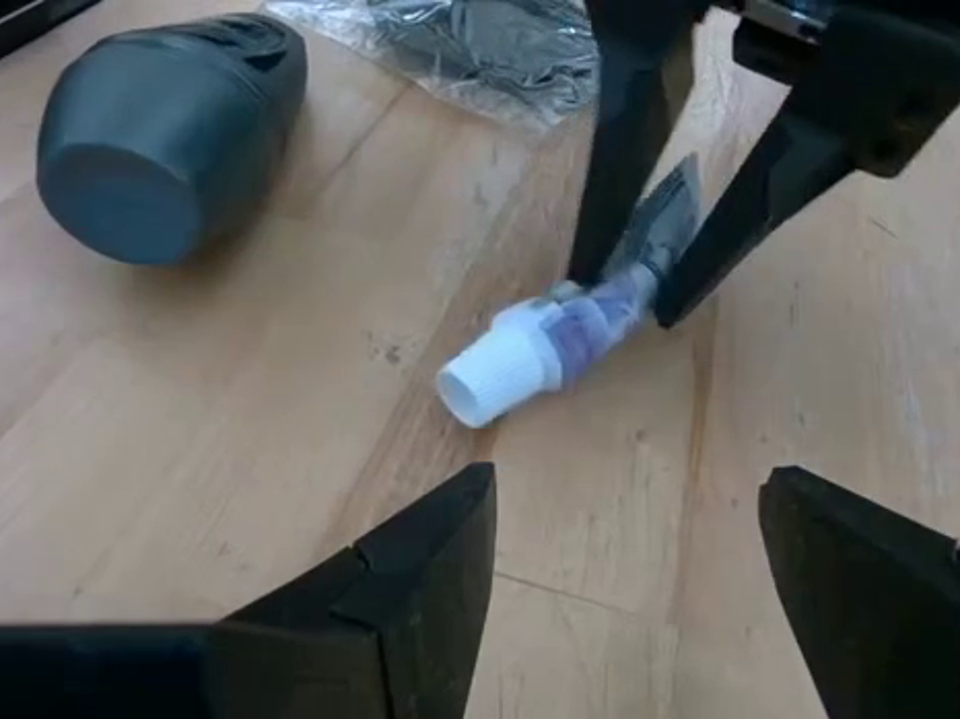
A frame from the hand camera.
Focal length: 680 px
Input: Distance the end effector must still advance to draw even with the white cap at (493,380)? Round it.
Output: ~3 centimetres.
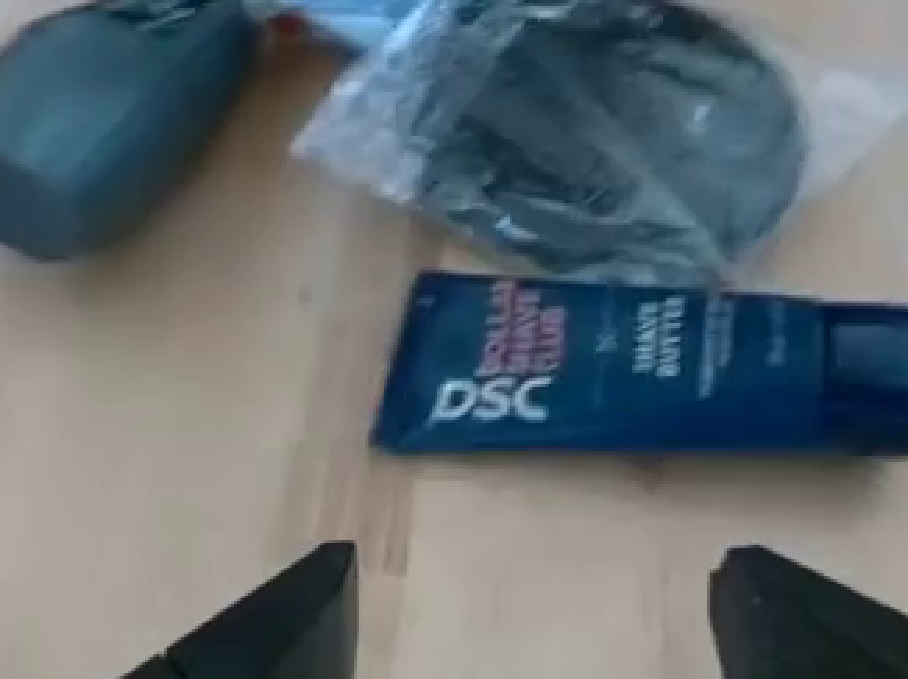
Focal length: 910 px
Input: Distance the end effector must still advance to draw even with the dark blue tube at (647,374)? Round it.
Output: ~6 centimetres.
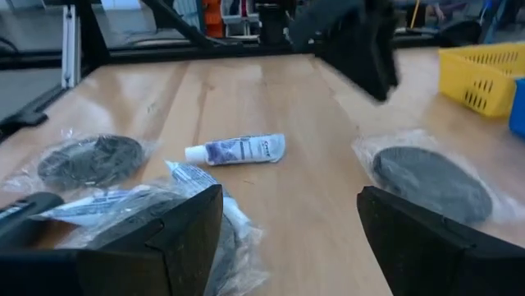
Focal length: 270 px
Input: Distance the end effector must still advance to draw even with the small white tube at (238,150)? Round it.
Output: ~15 centimetres.
